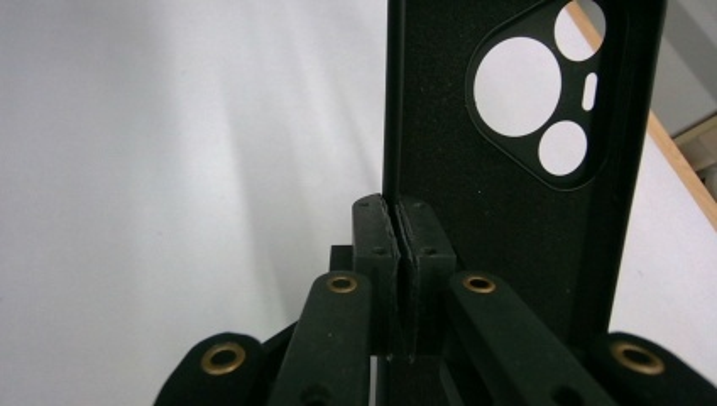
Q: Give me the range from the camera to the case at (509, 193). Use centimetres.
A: About 9.8 cm.
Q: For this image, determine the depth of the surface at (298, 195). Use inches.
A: About 7.4 in.
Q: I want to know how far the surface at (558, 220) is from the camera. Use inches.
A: About 4.0 in.
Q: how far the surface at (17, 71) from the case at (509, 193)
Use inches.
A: About 8.4 in.
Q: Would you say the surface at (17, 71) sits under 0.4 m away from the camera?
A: Yes.
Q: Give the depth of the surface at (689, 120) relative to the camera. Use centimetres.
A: About 114.5 cm.
